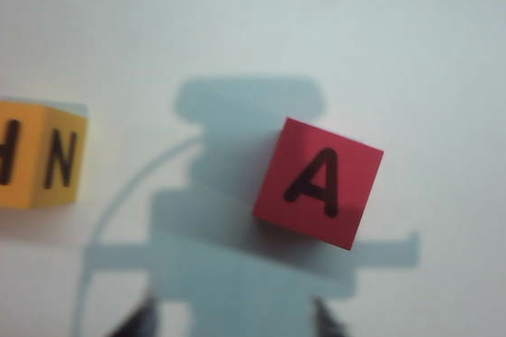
The straight-line distance between the gripper tips and the yellow block is 153 millimeters.
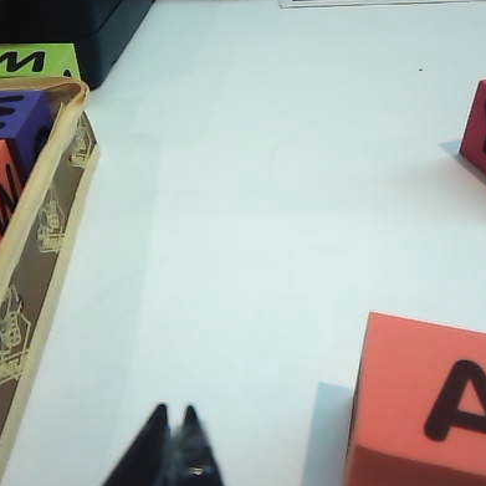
The straight-line distance between the gripper tips and the orange cube seen at 444,417 is 104 millimeters.
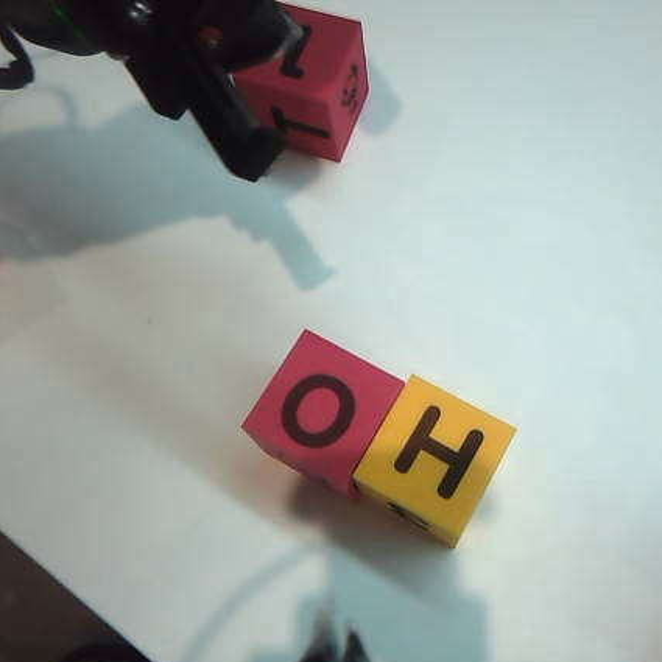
The straight-line distance between the gripper tips and the yellow block is 192 millimeters.
